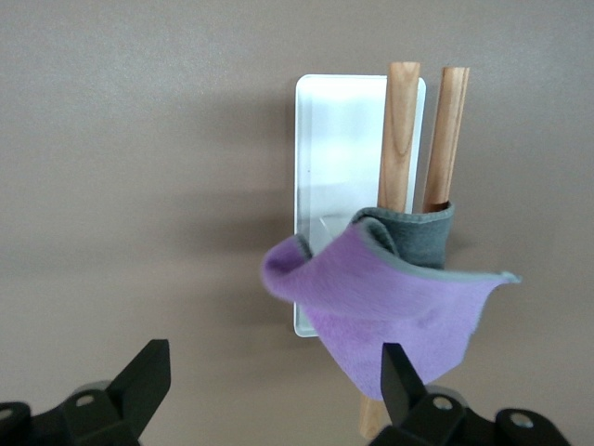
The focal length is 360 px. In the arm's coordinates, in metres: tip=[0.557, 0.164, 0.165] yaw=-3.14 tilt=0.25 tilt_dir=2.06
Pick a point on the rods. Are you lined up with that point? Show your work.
Rods: pixel (402, 130)
Going straight down, the gripper lands at: (269, 282)
Gap right in the picture ≈ 0.067 m
Gap up in the picture ≈ 0.100 m
Picture right, in the arm's axes = (cos(yaw), sin(yaw)) = (cos(-3.14), sin(-3.14)) = (-1.000, -0.002)
Picture up, in the arm's axes = (-sin(yaw), cos(yaw)) = (0.002, -1.000)
Move = gap right × picture right + gap up × picture up = 0.067 × (-1.000, -0.002) + 0.100 × (0.002, -1.000) = (-0.067, -0.100) m
Target = tip + move = (0.557, 0.164) + (-0.067, -0.100) = (0.490, 0.064) m
Length of the move = √((-0.067)² + (-0.100)²) = 0.120 m
Lined up (within 0.02 m)? 0.120 ≥ 0.02, so no
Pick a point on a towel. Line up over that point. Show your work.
Towel: pixel (400, 297)
Going straight down, the gripper lands at: (269, 282)
Gap right in the picture ≈ 0.064 m
Gap up in the picture ≈ 0.020 m, after correcting for the viewing angle (in raw pixels, the point is below the landing spot)
Picture right, in the arm's axes = (cos(yaw), sin(yaw)) = (cos(-3.14), sin(-3.14)) = (-1.000, -0.002)
Picture up, in the arm's axes = (-sin(yaw), cos(yaw)) = (0.002, -1.000)
Move = gap right × picture right + gap up × picture up = 0.064 × (-1.000, -0.002) + 0.020 × (0.002, -1.000) = (-0.064, -0.020) m
Target = tip + move = (0.557, 0.164) + (-0.064, -0.020) = (0.493, 0.144) m
Length of the move = √((-0.064)² + (-0.020)²) = 0.067 m
Lined up before the move (within 0.02 m)? 0.067 ≥ 0.02, so no
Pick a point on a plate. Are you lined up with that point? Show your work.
Plate: pixel (334, 140)
Going straight down, the gripper lands at: (269, 282)
Gap right in the picture ≈ 0.061 m
Gap up in the picture ≈ 0.087 m
Picture right, in the arm's axes = (cos(yaw), sin(yaw)) = (cos(-3.14), sin(-3.14)) = (-1.000, -0.002)
Picture up, in the arm's axes = (-sin(yaw), cos(yaw)) = (0.002, -1.000)
Move = gap right × picture right + gap up × picture up = 0.061 × (-1.000, -0.002) + 0.087 × (0.002, -1.000) = (-0.061, -0.087) m
Target = tip + move = (0.557, 0.164) + (-0.061, -0.087) = (0.496, 0.077) m
Length of the move = √((-0.061)² + (-0.087)²) = 0.106 m
Lined up (within 0.02 m)? 0.106 ≥ 0.02, so no
